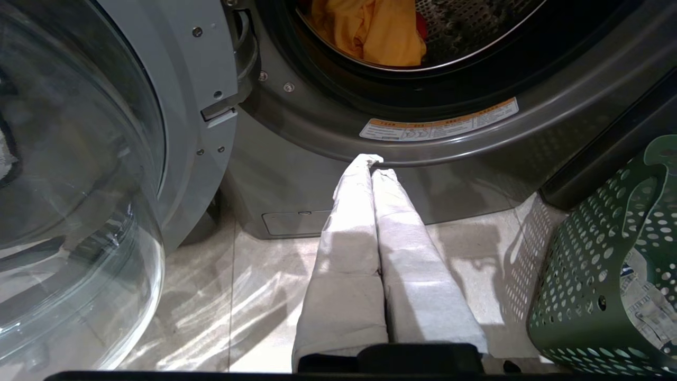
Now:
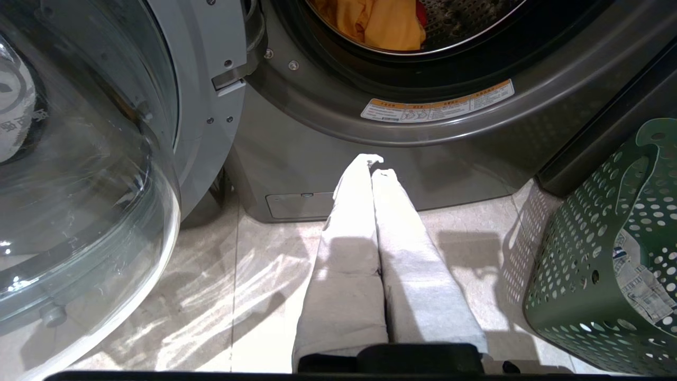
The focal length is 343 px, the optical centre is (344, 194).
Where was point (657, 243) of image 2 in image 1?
[664, 258]
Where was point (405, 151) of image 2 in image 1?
[408, 170]
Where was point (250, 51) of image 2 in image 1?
[242, 79]
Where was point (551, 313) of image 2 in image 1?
[557, 334]
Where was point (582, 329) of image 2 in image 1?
[590, 353]
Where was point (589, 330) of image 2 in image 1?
[597, 355]
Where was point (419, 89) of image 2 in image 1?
[420, 109]
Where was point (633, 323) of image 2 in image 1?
[644, 351]
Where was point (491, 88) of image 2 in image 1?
[495, 106]
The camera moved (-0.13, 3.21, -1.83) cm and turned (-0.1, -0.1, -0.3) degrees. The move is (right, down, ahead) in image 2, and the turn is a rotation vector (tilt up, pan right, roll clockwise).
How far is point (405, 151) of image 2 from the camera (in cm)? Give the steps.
Same point in image 1: (408, 170)
Lens distortion: small
Corrected for the turn = (408, 170) rotated by (0.1, 0.1, 0.3) degrees = (409, 170)
Shift in y = 170 - 151 = 19 px
Pixels from centre = 170 - 194 = -24 px
Depth = (focal length · move down - pixels from centre · move ahead) / shift = (343 · 3.21 - (-24) · (-1.83)) / 19 = (1101.03 - 43.92) / 19 = 1057.11 / 19 = 55.6 cm
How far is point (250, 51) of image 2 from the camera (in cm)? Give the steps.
Same point in image 1: (242, 79)
Lens distortion: small
Corrected for the turn = (242, 79) rotated by (0.1, 0.1, 0.3) degrees = (243, 78)
Shift in y = 78 - 51 = 27 px
Pixels from centre = 78 - 194 = -116 px
Depth = (focal length · move down - pixels from centre · move ahead) / shift = (343 · 3.21 - (-116) · (-1.83)) / 27 = (1101.03 - 212.28) / 27 = 888.75 / 27 = 32.9 cm
